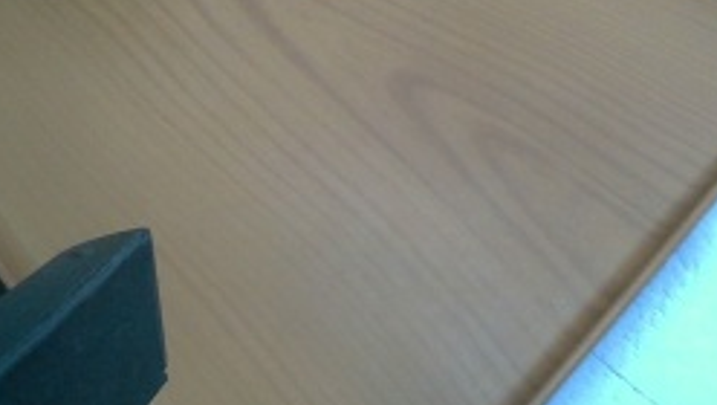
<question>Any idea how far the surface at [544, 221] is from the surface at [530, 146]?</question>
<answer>about 0.029 m</answer>
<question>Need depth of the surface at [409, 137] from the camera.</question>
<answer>about 0.218 m</answer>
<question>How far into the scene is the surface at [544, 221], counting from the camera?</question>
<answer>about 0.194 m</answer>
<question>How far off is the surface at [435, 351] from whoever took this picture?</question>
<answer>about 0.177 m</answer>
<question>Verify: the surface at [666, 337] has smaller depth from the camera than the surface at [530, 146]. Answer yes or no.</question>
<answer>yes</answer>
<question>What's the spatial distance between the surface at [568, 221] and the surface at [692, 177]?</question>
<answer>about 0.043 m</answer>
